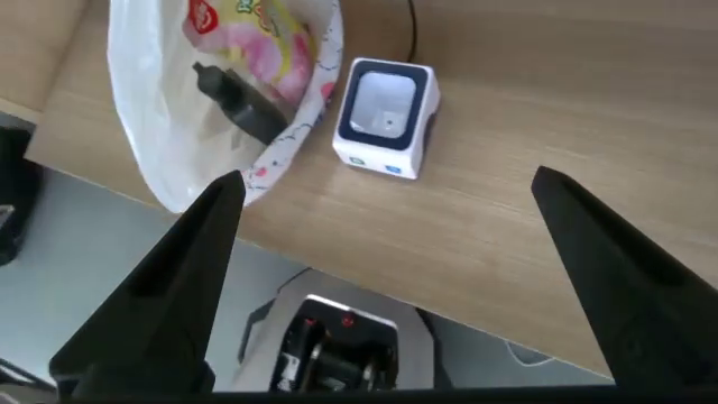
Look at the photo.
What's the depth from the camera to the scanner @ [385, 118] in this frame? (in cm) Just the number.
39.4

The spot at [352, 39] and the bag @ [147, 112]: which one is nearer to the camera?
bag @ [147, 112]

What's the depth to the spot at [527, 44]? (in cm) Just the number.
42.7

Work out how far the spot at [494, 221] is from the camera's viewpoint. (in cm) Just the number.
40.1

